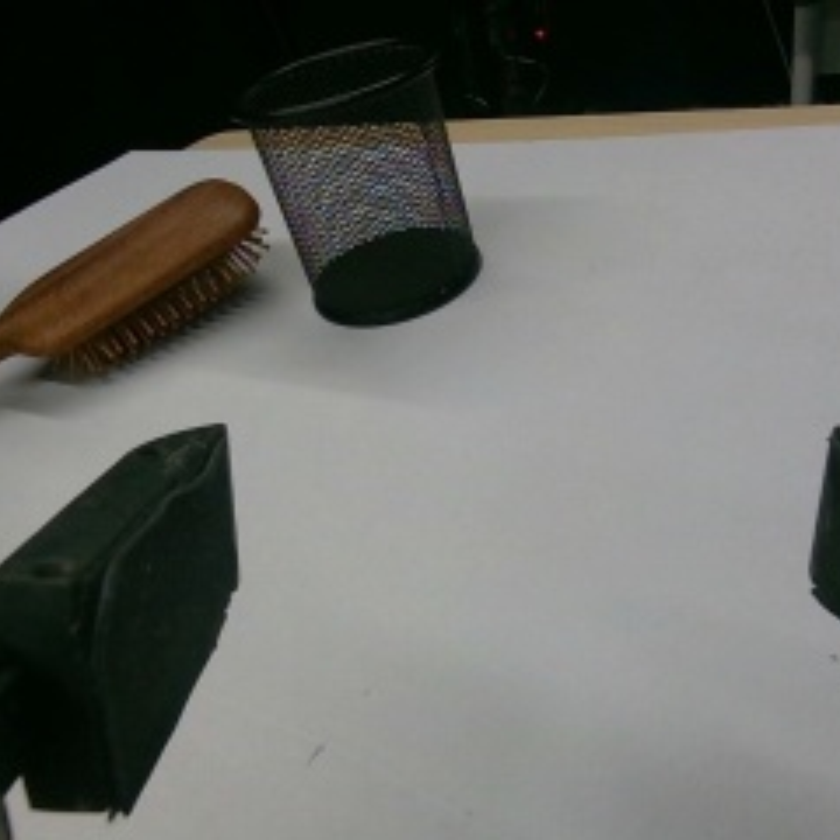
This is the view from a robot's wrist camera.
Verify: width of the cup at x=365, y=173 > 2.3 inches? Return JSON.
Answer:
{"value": true}
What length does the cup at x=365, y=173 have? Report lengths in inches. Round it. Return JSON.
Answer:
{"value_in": 5}
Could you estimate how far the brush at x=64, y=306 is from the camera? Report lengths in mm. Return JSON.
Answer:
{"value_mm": 339}
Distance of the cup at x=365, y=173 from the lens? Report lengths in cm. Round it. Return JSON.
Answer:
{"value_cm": 30}
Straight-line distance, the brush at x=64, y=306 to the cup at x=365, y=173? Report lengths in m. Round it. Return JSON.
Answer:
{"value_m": 0.15}
